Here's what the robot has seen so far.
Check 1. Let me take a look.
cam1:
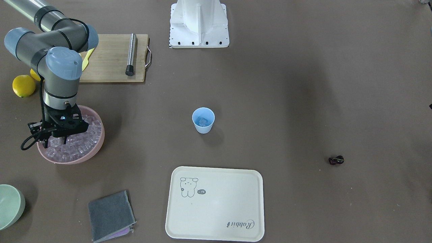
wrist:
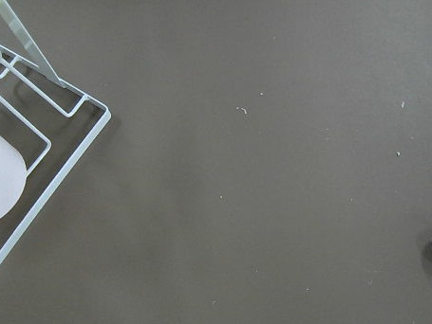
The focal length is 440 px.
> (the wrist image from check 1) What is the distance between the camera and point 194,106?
444 mm
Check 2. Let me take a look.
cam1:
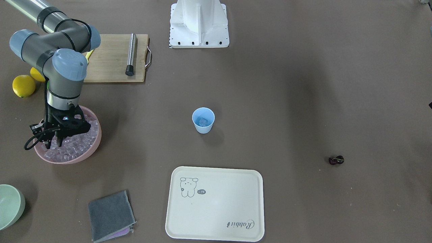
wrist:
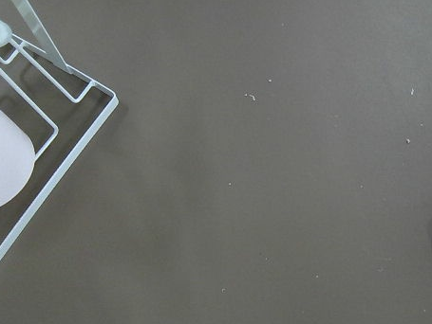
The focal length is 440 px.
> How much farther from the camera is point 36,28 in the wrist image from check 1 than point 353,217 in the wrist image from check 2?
69 mm
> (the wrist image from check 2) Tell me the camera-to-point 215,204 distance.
404 mm
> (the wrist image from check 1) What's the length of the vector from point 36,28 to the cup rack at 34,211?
192 mm
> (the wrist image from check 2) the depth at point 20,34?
456 mm
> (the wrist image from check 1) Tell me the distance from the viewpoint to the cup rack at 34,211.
404 mm
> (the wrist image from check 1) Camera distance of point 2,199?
312 mm
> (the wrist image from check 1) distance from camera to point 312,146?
432 mm
